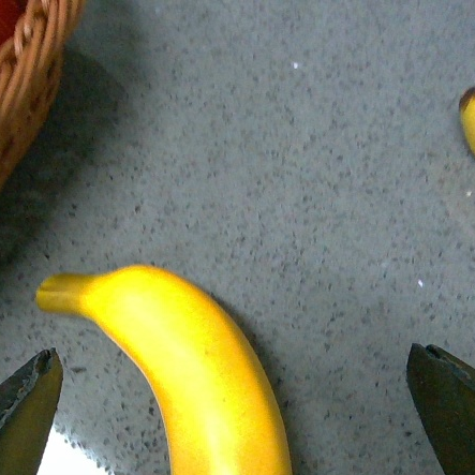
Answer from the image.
From the fingertips, how would one move along the gripper's axes to arrive at the banana near [229, 456] (millimeters)? -> right: 4 / down: 36 / back: 0
